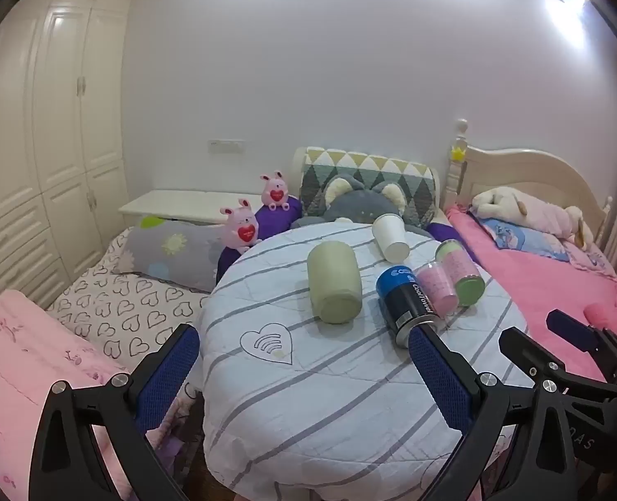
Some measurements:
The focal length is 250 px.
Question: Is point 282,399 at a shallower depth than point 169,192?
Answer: Yep.

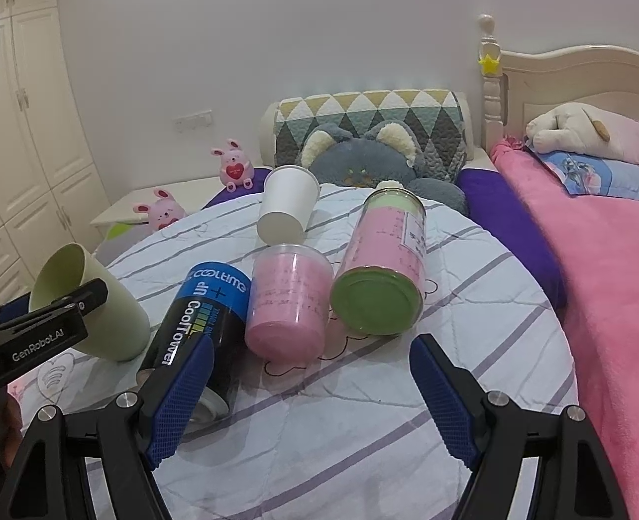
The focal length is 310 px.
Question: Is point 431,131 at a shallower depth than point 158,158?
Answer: Yep.

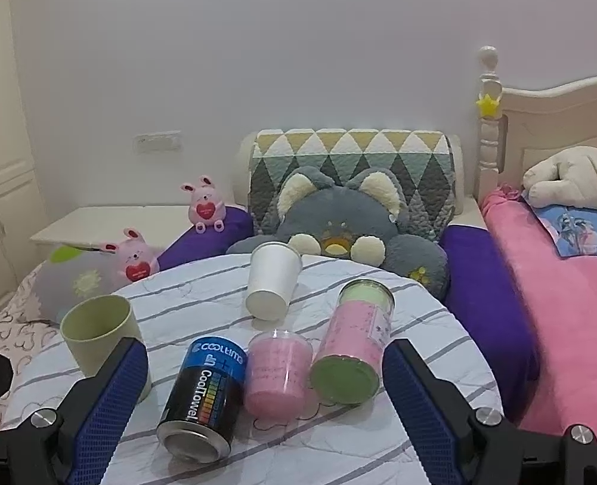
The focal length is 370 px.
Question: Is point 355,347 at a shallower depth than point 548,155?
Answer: Yep.

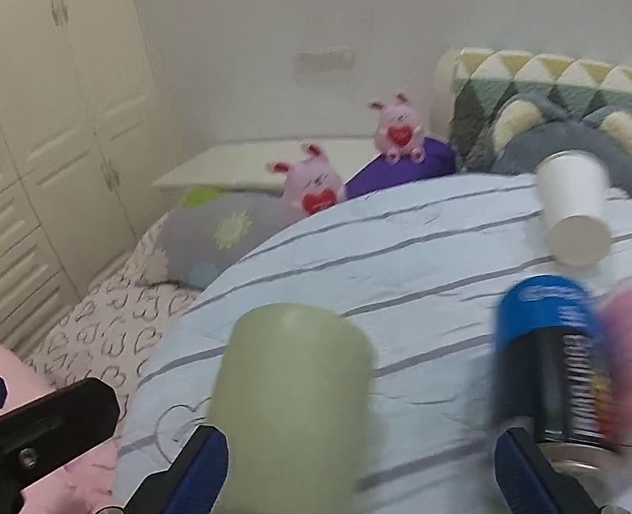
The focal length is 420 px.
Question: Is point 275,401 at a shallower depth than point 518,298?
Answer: Yep.

